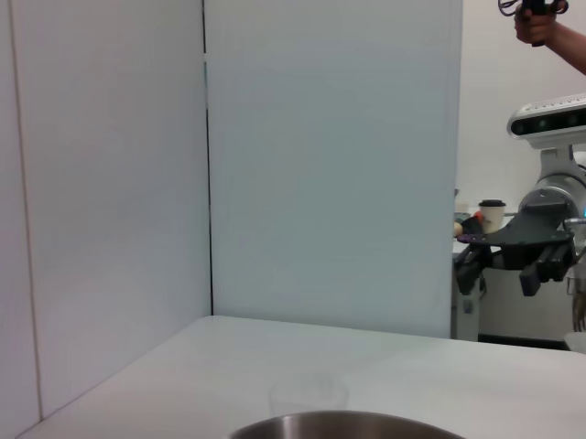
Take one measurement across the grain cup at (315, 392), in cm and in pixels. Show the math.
Real span ≈ 9.5 cm
Endpoints: (269, 397), (347, 389)
Span in the image = sqrt((347 - 269)^2 + (397 - 389)^2) = 78 px
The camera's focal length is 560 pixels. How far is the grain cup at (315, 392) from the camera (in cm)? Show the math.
Distance from the camera = focal length * real span / span in the image = 560 * 9.5 / 78 = 68.2 cm
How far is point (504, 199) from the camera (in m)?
2.668
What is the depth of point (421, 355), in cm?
78.2
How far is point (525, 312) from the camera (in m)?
2.736
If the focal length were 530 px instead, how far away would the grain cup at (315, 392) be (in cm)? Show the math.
Distance from the camera = focal length * real span / span in the image = 530 * 9.5 / 78 = 64.6 cm
